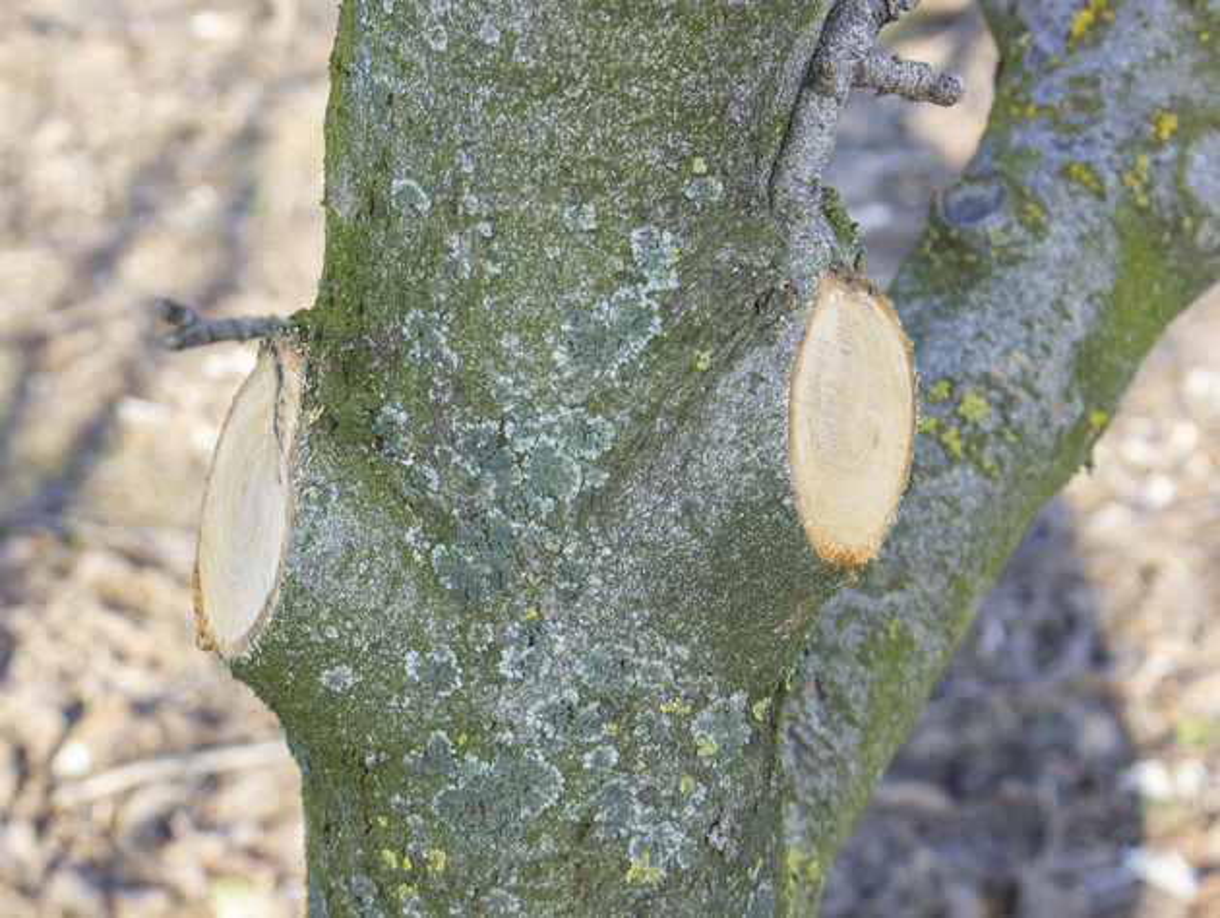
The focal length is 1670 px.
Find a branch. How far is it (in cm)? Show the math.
Pixel: (210, 328)
Edges: (157, 314), (283, 324)
Size in the image = √((283 − 157)² + (324 − 314)²) = 126 px
Physical size ≈ 3.2 cm
Distance from the camera = focal length × physical size ÷ size in the image = 1670 × 3.2 ÷ 126 = 42.4 cm
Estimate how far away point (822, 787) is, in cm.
43.1
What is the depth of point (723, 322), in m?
0.332
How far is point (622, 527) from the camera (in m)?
0.337
